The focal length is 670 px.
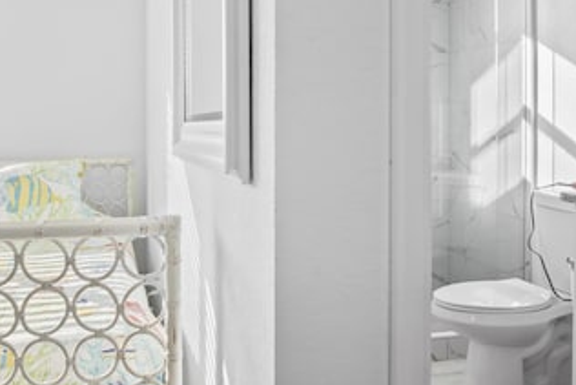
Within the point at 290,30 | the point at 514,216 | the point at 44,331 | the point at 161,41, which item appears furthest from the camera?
the point at 514,216

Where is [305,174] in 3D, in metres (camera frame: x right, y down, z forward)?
(0.02, -0.03, 0.98)

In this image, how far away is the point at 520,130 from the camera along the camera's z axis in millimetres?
3001

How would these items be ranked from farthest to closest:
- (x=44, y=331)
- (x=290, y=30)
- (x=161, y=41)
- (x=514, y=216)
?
1. (x=514, y=216)
2. (x=161, y=41)
3. (x=44, y=331)
4. (x=290, y=30)

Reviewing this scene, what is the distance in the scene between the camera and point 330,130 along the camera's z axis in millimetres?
984

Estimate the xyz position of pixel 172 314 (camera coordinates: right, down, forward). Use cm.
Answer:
(-27, 28, 159)

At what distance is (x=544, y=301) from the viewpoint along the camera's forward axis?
2506mm

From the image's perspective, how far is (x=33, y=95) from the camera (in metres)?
3.30

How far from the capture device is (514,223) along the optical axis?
3.06m

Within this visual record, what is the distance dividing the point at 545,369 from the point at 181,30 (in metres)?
1.77

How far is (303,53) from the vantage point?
0.96 meters

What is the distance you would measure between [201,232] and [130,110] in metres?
1.92

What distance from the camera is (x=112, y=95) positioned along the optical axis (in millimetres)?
3406

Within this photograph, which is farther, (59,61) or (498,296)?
(59,61)

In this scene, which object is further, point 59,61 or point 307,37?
point 59,61

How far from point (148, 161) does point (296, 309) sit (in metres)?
2.37

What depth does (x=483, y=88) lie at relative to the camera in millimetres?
3145

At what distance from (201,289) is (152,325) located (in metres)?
0.15

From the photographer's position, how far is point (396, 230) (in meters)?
1.01

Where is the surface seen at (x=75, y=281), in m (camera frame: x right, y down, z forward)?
(-0.69, 0.29, 2.20)

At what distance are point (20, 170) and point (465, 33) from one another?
7.23 ft

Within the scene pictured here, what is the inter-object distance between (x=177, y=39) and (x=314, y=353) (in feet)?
4.05

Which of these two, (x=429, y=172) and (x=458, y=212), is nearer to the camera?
(x=429, y=172)
